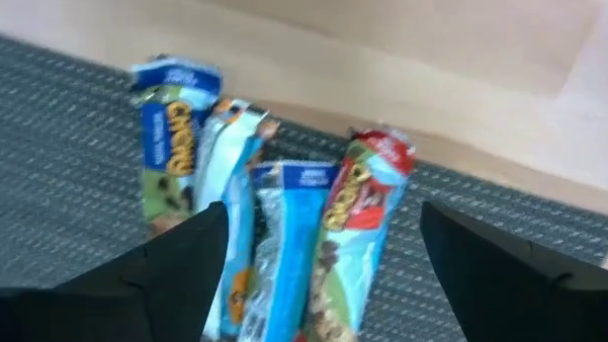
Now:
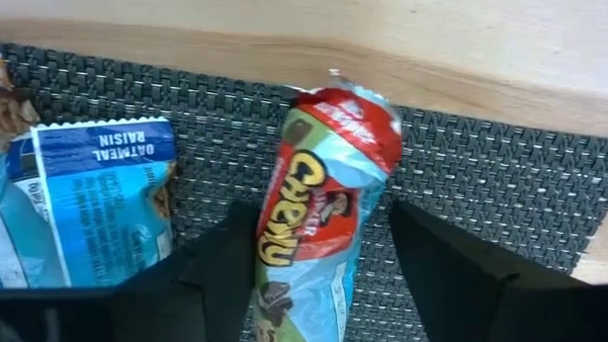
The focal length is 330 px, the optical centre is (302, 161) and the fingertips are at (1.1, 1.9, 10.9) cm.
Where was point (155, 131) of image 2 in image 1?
[329, 171]
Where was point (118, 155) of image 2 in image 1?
[312, 182]
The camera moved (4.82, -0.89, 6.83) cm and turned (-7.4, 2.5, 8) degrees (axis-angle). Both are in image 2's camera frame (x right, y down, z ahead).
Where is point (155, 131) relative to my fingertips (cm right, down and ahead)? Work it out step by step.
Match in image 1: (329, 171)
Lens distortion: small
With the camera's turn undone = (329, 171) rotated by (7.4, -2.5, -8) degrees = (313, 126)
Disparity in x = 313 - 155 = 158 px
Pixels from centre = 313 - 302 = 11 px
Depth = (focal length · move right - pixels from centre · move ahead) / disparity = (330 · 4.82 - 11 · 6.83) / 158 = (1590.6 - 75.13) / 158 = 1515.47 / 158 = 9.6 cm
Right of the camera = (x - centre x) · depth / focal length = (155 - 302) · 9.6 / 330 = -4.3 cm
Down from the camera = (y - centre y) · depth / focal length = (131 - 161) · 9.6 / 330 = -0.9 cm
From the fingertips = (right, down, depth) - fingertips = (-4.3, -0.9, 9.6) - (1.1, 1.9, 10.9) = (-5.4, -2.8, -1.3) cm
Between the fingers? no
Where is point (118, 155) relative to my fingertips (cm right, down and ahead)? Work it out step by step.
Match in image 1: (312, 182)
Lens distortion: small
With the camera's turn undone = (312, 182) rotated by (7.4, -2.5, -8) degrees = (297, 139)
Disparity in x = 297 - 118 = 179 px
Pixels from centre = 297 - 302 = -5 px
Depth = (focal length · move right - pixels from centre · move ahead) / disparity = (330 · 4.82 - (-5) · 6.83) / 179 = (1590.6 - (-34.15)) / 179 = 1624.75 / 179 = 9.1 cm
Right of the camera = (x - centre x) · depth / focal length = (118 - 302) · 9.1 / 330 = -5.1 cm
Down from the camera = (y - centre y) · depth / focal length = (155 - 161) · 9.1 / 330 = -0.2 cm
From the fingertips = (right, down, depth) - fingertips = (-5.1, -0.2, 9.1) - (1.1, 1.9, 10.9) = (-6.2, -2.1, -1.8) cm
Between the fingers? no
